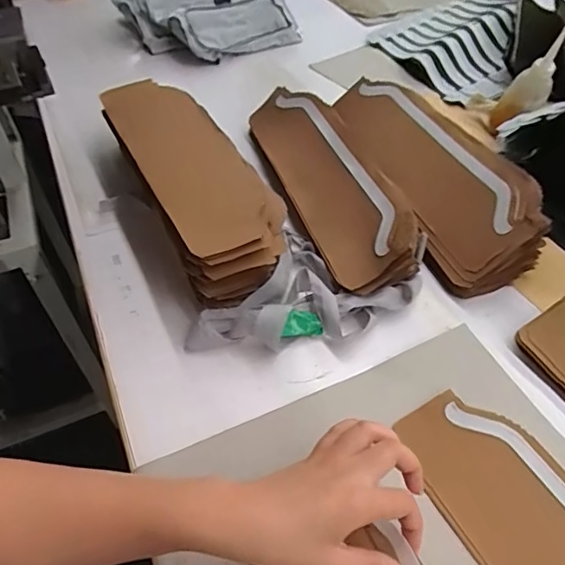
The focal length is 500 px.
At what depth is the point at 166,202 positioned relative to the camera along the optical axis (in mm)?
580

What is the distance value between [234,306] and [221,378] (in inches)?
3.41

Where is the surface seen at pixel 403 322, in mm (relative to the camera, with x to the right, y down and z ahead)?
(132, 43, 549)

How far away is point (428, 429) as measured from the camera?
473 millimetres

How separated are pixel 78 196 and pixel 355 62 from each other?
63.2cm

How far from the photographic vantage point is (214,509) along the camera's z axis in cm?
33.6

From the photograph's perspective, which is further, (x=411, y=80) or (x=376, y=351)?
(x=411, y=80)

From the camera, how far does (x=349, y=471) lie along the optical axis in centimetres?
36.6

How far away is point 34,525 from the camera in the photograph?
13.21 inches

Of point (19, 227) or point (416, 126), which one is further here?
point (19, 227)

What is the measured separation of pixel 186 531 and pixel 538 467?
0.992 ft

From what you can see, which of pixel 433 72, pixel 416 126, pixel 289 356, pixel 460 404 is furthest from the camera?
pixel 433 72

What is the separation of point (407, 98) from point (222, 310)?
484mm

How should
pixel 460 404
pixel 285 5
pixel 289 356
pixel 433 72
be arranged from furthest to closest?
1. pixel 285 5
2. pixel 433 72
3. pixel 289 356
4. pixel 460 404

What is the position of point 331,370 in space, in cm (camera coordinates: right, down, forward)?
(5.1, 9.0, 51.9)

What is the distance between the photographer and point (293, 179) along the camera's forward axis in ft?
2.259

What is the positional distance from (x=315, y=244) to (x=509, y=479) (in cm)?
32.6

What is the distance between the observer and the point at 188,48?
3.289 feet

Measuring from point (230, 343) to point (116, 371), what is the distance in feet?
0.395

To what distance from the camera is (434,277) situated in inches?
23.40

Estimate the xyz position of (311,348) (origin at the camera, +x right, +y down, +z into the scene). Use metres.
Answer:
(0.032, 0.070, 0.541)

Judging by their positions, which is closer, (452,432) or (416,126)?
(452,432)

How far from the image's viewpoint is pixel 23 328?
1282 millimetres
